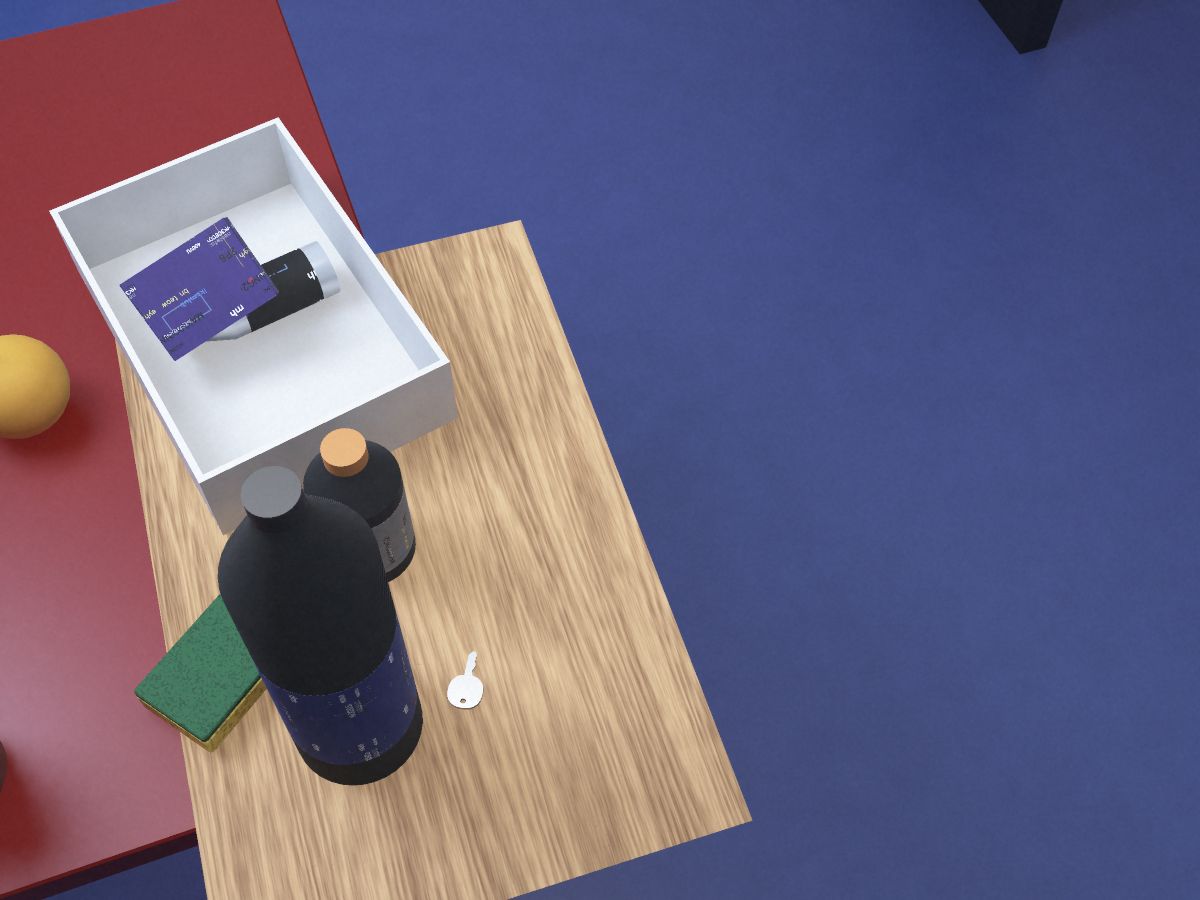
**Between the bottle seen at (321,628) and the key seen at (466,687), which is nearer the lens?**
The bottle.

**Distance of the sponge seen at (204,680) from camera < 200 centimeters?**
Yep.

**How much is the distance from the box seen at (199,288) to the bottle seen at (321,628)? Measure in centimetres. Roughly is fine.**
Around 42 centimeters.

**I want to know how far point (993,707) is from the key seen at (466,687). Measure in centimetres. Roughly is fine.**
Around 112 centimeters.

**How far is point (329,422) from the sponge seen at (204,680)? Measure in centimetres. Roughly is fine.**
Around 20 centimeters.

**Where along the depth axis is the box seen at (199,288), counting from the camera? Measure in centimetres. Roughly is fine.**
Around 105 centimeters.

